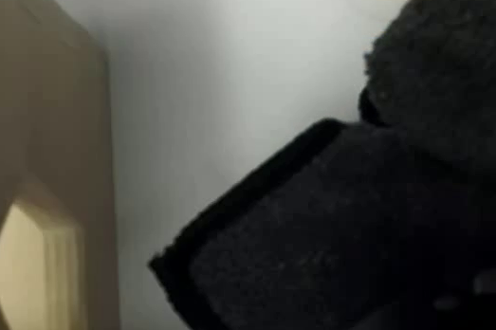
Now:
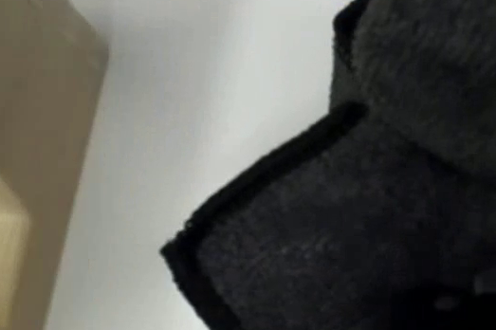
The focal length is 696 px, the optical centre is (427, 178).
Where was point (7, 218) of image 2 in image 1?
[59, 231]
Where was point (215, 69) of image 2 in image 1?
[214, 44]
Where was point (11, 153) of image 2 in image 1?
[49, 165]
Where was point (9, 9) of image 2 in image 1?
[9, 22]
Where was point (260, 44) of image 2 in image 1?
[250, 8]
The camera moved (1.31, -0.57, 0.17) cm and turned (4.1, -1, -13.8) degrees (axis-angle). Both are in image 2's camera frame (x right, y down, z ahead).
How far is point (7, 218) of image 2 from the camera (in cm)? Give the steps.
In image 1: (59, 231)
Lens distortion: small
With the camera's turn undone = (59, 231) rotated by (-4.1, 1, 13.8) degrees = (65, 193)
Shift in x = 65 - 7 = 58 px
Pixels from centre = 65 - 427 = -362 px
Depth = (focal length * move right - pixels from centre * move ahead) / shift = (696 * 1.31 - (-362) * 0.17) / 58 = (911.76 - (-61.54)) / 58 = 973.3 / 58 = 16.8 cm
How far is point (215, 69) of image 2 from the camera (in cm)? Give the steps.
In image 1: (214, 44)
Lens distortion: small
With the camera's turn undone = (214, 44) rotated by (-4.1, 1, 13.8) degrees = (261, 51)
Shift in x = 261 - 215 = 46 px
Pixels from centre = 261 - 427 = -166 px
Depth = (focal length * move right - pixels from centre * move ahead) / shift = (696 * 1.31 - (-166) * 0.17) / 46 = (911.76 - (-28.22)) / 46 = 939.98 / 46 = 20.4 cm
